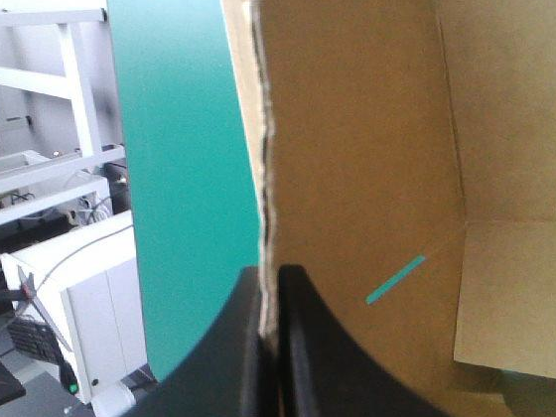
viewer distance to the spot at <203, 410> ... 6.5 cm.
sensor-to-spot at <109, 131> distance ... 235.9 cm.
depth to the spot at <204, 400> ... 6.8 cm.
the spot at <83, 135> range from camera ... 211.3 cm.
